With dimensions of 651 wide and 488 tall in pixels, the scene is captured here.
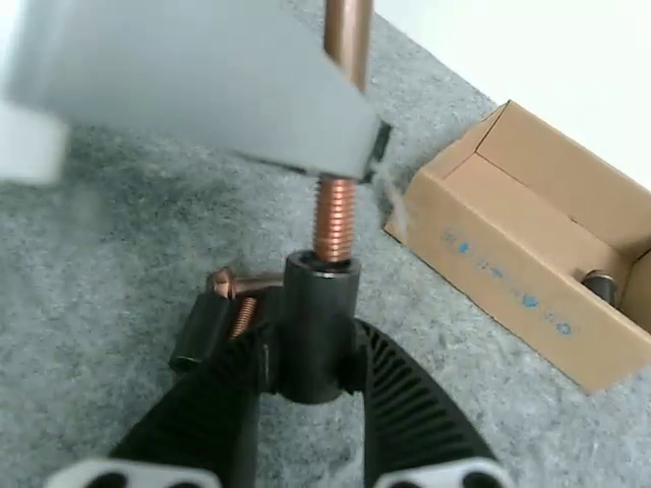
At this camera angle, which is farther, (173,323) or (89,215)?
(89,215)

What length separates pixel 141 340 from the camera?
195 mm

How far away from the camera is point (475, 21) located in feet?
1.468

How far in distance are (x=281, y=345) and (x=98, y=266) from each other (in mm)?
140

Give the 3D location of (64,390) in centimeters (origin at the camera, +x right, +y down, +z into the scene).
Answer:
(-10.3, 5.6, 17.4)

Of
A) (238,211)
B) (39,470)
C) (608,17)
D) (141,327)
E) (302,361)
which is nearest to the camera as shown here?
(302,361)

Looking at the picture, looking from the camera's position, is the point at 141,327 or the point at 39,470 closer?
the point at 39,470

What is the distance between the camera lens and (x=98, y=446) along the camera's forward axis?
0.166 meters

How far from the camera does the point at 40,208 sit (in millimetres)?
221

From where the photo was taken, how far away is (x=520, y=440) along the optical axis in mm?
220

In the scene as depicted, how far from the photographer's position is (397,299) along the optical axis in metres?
0.253

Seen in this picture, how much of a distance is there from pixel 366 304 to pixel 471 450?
16.6 cm

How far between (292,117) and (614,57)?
16.37 inches

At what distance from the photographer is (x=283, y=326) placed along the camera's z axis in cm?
10.9

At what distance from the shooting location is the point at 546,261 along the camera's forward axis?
0.232 meters

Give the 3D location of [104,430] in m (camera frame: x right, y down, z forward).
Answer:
(-0.086, 0.069, 0.170)

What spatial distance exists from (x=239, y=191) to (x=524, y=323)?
0.178m

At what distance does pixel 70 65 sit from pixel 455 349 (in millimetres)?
232

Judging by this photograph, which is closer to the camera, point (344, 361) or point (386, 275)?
point (344, 361)

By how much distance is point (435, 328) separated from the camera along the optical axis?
0.248 meters

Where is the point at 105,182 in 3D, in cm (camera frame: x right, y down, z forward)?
(-12.2, -3.3, 24.3)

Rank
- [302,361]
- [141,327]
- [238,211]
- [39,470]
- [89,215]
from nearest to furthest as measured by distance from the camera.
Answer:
1. [302,361]
2. [39,470]
3. [141,327]
4. [89,215]
5. [238,211]

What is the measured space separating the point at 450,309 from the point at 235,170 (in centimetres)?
15.1
